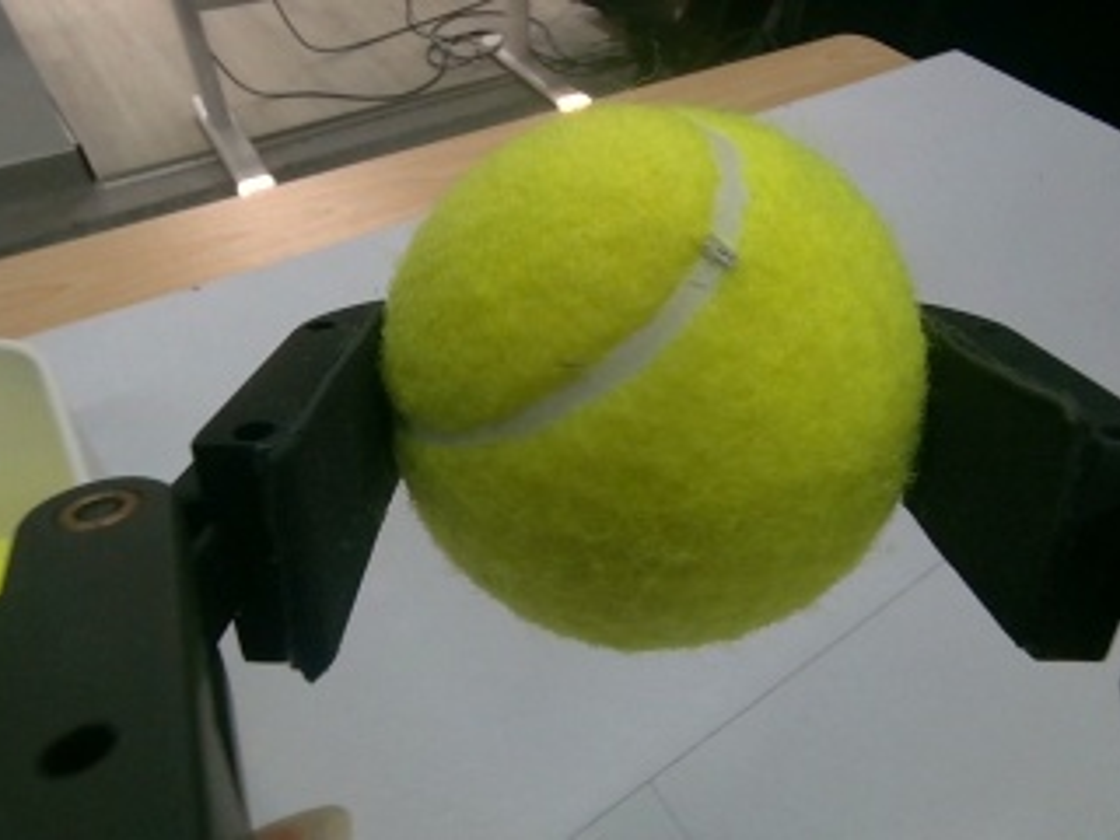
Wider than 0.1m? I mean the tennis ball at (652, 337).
nope
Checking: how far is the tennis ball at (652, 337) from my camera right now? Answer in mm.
77mm
